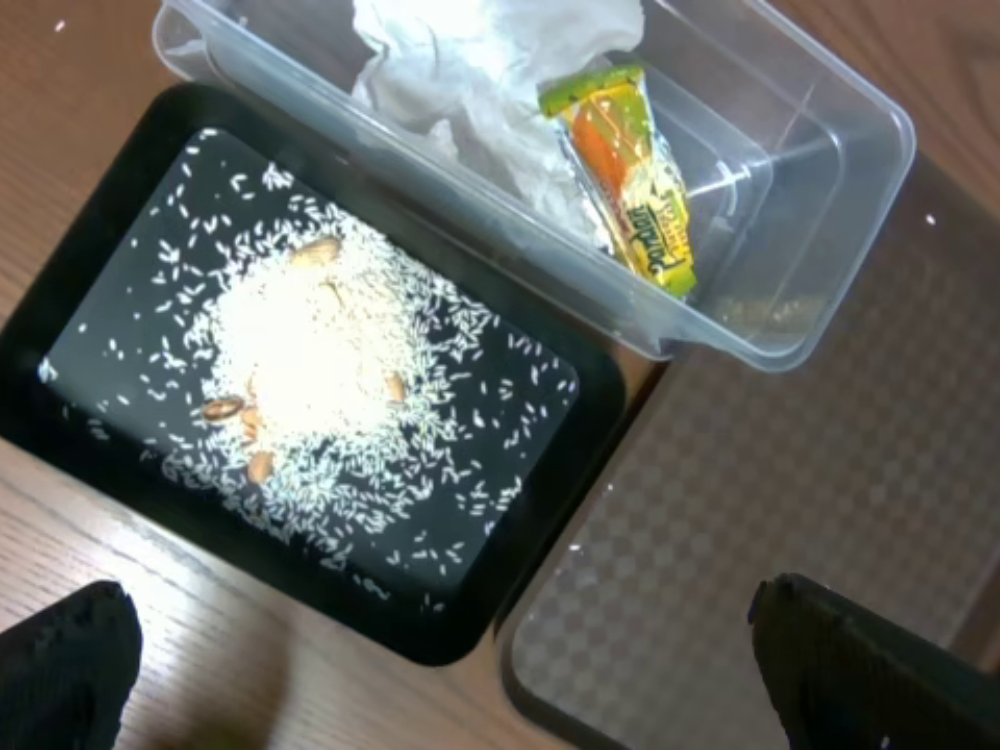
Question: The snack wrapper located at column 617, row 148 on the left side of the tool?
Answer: no

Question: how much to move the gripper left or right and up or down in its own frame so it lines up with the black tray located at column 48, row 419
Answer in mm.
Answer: Shift 195 mm left and 95 mm down.

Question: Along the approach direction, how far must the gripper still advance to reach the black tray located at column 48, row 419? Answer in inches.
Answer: 8.7 in forward.

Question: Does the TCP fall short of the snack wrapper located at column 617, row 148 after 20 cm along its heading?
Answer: yes

